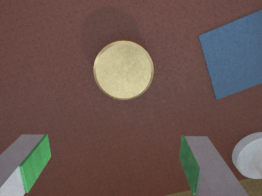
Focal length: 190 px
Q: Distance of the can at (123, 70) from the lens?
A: That's 27 cm.
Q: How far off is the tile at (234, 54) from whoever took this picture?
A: Around 29 cm.
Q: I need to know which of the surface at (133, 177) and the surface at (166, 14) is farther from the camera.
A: The surface at (133, 177) is the farther one.
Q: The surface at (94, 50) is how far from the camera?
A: Depth: 29 cm.
